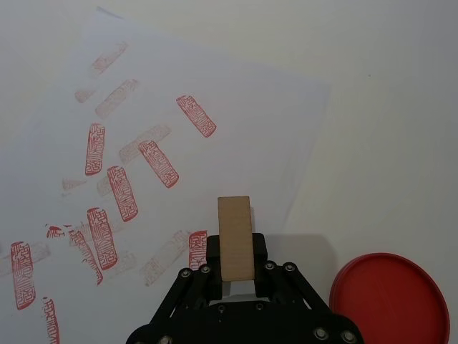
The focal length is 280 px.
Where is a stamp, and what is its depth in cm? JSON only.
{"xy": [153, 154], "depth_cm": 20.0}
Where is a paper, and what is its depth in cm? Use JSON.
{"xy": [154, 125], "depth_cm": 20.7}
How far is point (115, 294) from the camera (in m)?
0.172
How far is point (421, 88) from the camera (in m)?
0.208
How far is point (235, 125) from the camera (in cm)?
20.5
